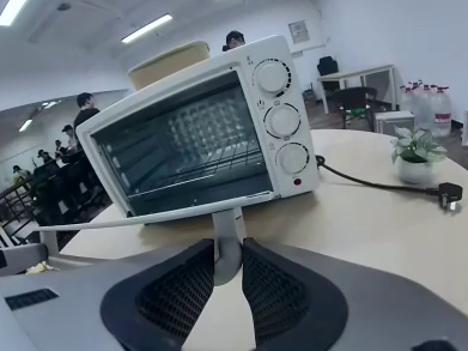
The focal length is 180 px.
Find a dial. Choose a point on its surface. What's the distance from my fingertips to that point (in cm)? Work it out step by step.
Where the fingertips would meet: at (220, 235), depth ≈ 10.7 cm
Dial: at (292, 156), depth ≈ 26.7 cm
Forward = object depth − fingertip depth = 26.7 − 10.7 = 16.0 cm
Right of the fingertips ≈ 9.9 cm
Down from the fingertips ≈ -4.4 cm
Distance = √(forward² + right² + down²) = √(16.0² + 9.9² + (-4.4)²) = 19.3 cm
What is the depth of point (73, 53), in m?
2.91
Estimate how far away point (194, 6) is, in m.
3.50
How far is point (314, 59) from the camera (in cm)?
399.7
